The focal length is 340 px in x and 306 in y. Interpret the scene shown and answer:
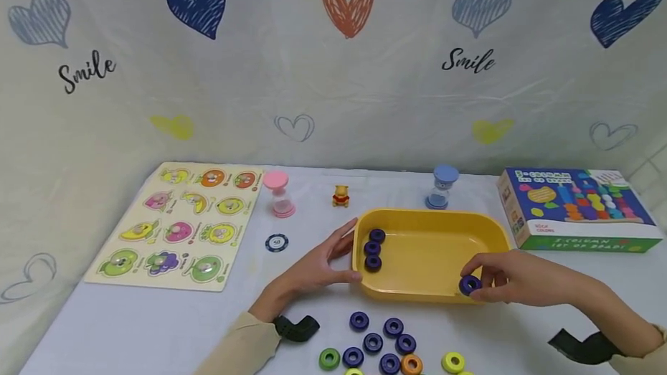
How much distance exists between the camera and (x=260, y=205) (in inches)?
25.88

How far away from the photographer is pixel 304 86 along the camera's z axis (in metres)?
0.605

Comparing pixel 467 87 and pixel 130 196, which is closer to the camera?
pixel 467 87

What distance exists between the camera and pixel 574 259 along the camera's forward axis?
1.876 feet

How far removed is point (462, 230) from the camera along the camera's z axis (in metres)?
0.560

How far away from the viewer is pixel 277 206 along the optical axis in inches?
25.05

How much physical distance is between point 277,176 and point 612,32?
0.573 m

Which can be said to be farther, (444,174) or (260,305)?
(444,174)

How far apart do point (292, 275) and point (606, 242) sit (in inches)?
20.49

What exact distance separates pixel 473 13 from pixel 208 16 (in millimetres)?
390

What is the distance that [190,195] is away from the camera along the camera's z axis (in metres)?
0.683

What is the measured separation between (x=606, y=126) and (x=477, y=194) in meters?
0.278

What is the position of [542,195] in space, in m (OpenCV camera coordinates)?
(0.372, 0.017, 0.573)

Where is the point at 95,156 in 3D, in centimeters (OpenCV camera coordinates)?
(-39.9, -5.7, 60.4)

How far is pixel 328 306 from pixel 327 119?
37.7 cm

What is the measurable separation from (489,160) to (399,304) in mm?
409

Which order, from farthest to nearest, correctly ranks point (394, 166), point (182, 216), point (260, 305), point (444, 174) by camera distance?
point (394, 166) > point (182, 216) > point (444, 174) > point (260, 305)

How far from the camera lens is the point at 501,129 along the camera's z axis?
2.103ft

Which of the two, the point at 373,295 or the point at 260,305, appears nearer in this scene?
the point at 260,305

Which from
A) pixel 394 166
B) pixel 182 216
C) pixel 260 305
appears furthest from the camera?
pixel 394 166

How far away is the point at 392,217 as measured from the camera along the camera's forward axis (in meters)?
0.577

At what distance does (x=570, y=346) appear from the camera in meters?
0.351

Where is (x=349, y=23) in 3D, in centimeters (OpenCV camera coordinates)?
(2.4, -27.0, 50.4)
